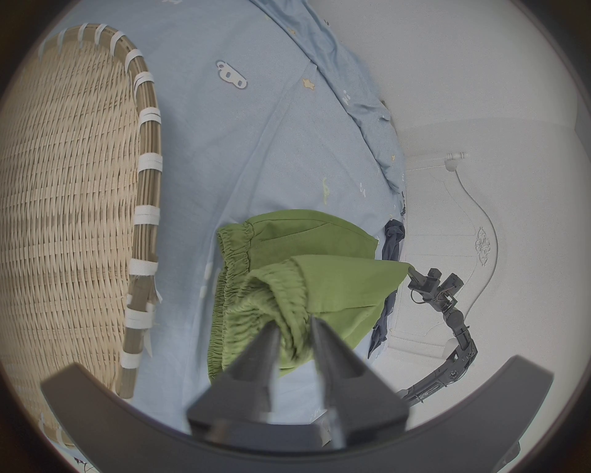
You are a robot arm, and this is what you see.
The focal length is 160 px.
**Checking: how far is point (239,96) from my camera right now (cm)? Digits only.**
15.3

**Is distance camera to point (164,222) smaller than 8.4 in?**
Yes.

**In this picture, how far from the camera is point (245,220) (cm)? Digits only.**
16.8

